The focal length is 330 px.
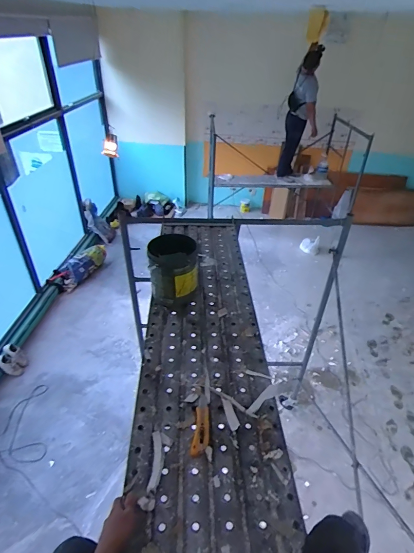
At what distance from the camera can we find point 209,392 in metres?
0.910

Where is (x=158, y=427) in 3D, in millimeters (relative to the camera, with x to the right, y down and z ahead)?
(-119, 373, 823)

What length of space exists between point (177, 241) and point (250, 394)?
1.744 ft

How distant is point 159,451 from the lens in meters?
0.779

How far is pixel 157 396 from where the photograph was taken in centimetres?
89.7

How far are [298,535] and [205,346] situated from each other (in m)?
0.516

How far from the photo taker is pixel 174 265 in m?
1.121

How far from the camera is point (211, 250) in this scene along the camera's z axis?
59.07 inches

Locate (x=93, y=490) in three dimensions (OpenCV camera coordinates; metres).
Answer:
(-0.784, 1.476, 2.303)

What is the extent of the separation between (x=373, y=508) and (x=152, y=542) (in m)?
2.135

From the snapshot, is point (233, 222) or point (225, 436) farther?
point (233, 222)

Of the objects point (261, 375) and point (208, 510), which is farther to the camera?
point (261, 375)

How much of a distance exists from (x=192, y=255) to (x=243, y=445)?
1.943ft

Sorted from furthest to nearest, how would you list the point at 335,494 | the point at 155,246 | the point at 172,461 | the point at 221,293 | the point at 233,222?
the point at 335,494
the point at 233,222
the point at 221,293
the point at 155,246
the point at 172,461

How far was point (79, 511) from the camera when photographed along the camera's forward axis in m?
2.154

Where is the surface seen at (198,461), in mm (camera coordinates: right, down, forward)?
(-18, 422, 762)

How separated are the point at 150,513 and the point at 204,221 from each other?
137.4cm

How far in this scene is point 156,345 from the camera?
3.417ft

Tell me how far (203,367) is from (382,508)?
6.632 ft

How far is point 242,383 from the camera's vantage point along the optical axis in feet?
3.062

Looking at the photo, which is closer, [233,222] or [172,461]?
[172,461]

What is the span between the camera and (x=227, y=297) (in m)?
1.239

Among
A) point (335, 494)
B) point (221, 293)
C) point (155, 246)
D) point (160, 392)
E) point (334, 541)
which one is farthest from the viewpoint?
point (335, 494)
